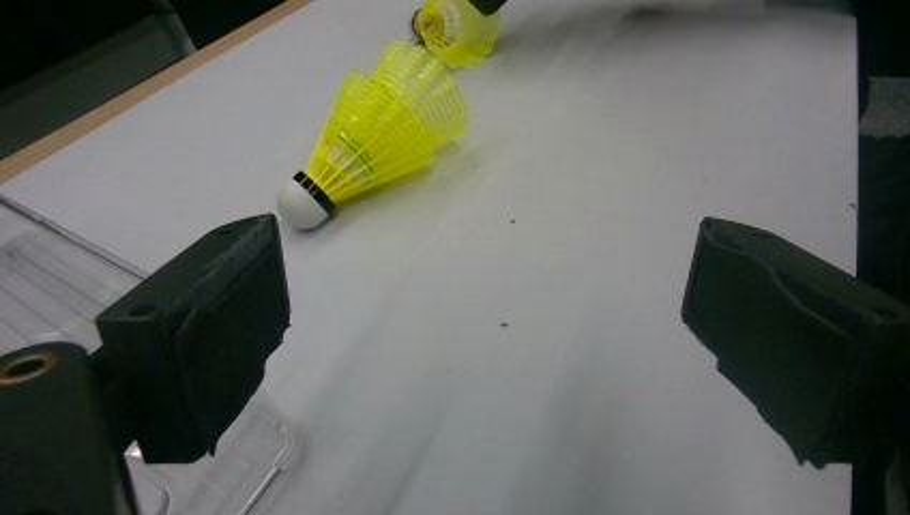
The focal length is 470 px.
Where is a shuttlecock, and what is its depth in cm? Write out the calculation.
Location: (380, 138)
Endpoints: (339, 96), (385, 181)
Size in pixels = √((385 - 339)² + (181 - 96)²) = 97 px
Actual size ≈ 5.1 cm
Depth = focal length × actual size / size in pixels = 470 × 5.1 / 97 = 24.7 cm
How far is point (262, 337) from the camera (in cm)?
8.6
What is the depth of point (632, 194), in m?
0.23
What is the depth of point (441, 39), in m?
0.36
